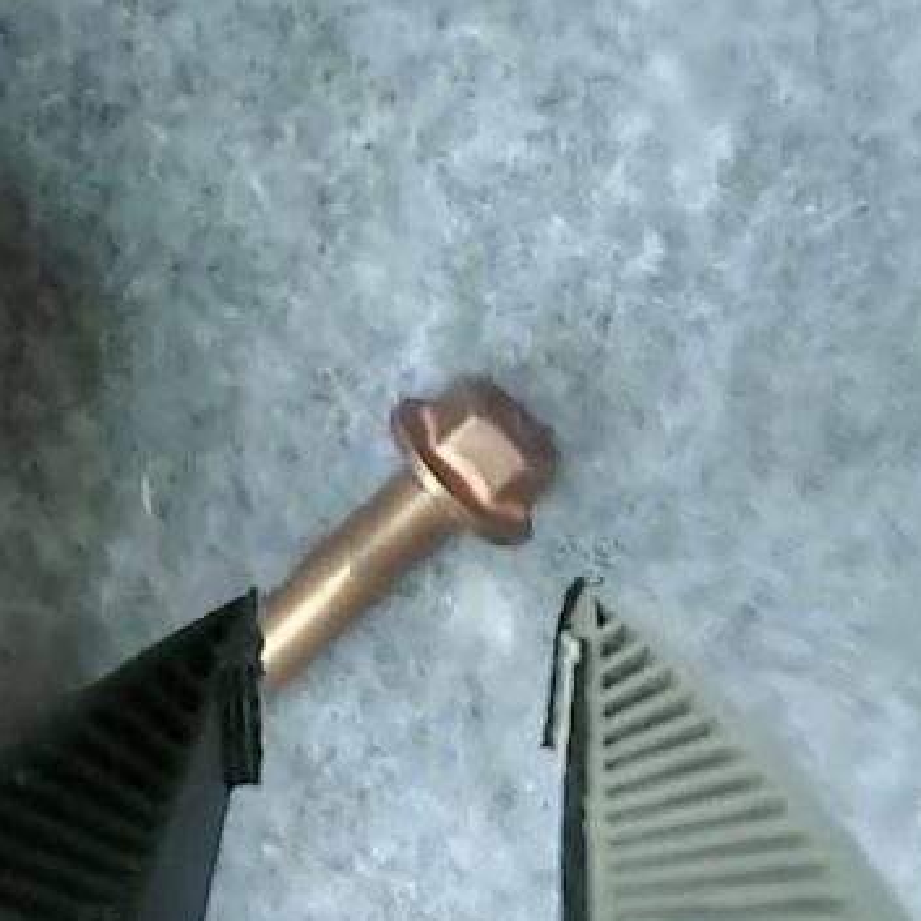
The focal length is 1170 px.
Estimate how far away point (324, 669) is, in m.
0.151
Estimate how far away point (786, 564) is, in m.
0.146
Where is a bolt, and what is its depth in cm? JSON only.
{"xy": [400, 515], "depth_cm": 13.7}
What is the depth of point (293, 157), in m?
0.123
